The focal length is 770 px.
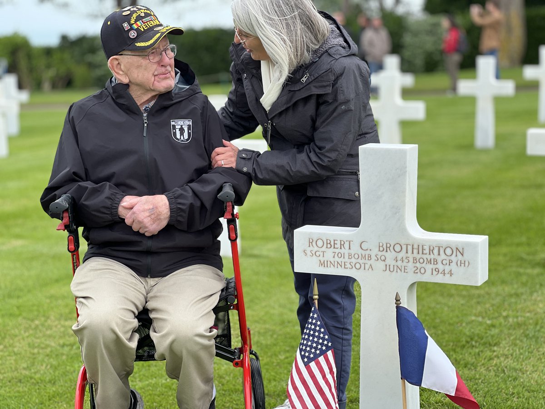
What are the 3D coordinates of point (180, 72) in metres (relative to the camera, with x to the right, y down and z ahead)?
(-0.41, -0.59, 3.42)

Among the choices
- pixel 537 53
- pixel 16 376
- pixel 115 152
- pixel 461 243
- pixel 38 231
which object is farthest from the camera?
pixel 537 53

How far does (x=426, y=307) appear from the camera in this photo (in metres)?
4.93

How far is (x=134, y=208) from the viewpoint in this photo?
305 centimetres

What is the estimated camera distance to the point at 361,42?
21.0 metres

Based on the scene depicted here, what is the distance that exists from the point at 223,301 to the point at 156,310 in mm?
286

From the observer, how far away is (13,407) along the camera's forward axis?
369cm

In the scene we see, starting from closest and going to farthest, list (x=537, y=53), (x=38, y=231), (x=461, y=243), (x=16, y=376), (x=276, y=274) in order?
(x=461, y=243)
(x=16, y=376)
(x=276, y=274)
(x=38, y=231)
(x=537, y=53)

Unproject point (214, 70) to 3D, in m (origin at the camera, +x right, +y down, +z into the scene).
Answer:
(-2.22, -5.15, 29.64)

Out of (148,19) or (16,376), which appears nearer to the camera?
(148,19)

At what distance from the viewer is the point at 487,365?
399 cm

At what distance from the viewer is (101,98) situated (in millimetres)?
3277

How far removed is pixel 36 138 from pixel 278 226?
8.86 metres

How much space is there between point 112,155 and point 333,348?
3.97 ft

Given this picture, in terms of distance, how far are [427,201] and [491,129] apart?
4008 mm

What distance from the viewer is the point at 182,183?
3197 mm

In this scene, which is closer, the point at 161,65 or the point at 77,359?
the point at 161,65

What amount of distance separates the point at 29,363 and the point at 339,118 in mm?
2336

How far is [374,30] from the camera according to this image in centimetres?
2088

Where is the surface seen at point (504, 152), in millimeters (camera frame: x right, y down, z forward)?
(3351, -758, 11156)

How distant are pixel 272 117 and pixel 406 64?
27247 mm

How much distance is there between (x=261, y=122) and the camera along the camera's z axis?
3.30 metres

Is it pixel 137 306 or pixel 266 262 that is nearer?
pixel 137 306
